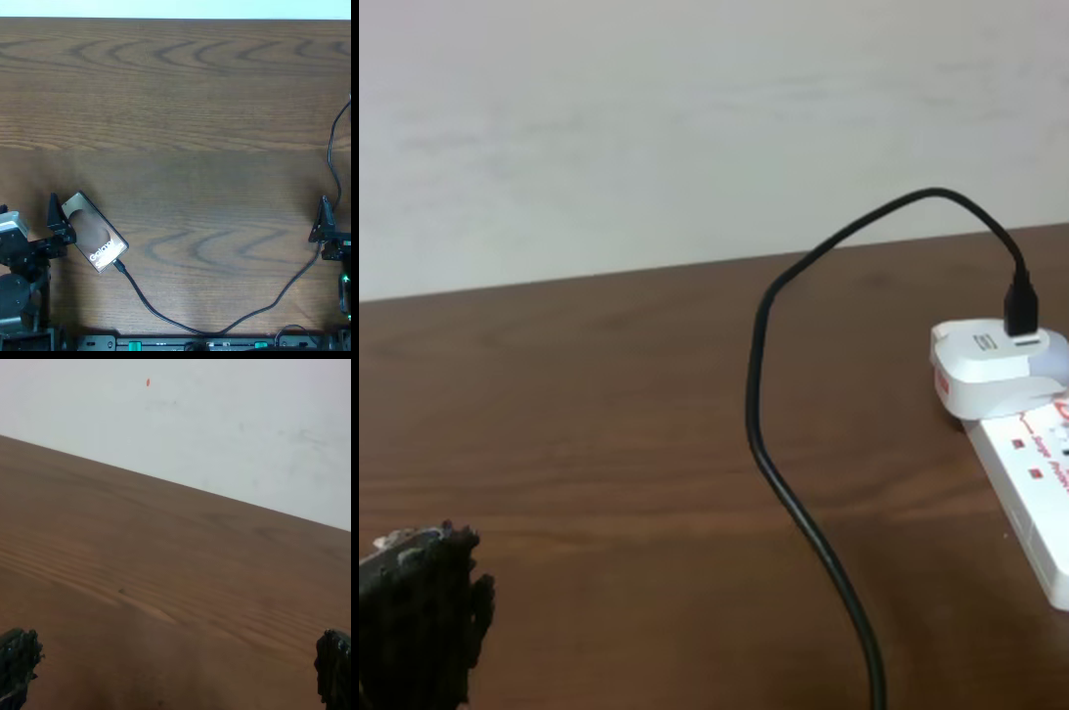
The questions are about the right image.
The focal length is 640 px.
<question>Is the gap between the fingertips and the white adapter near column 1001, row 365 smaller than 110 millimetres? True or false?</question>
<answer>false</answer>
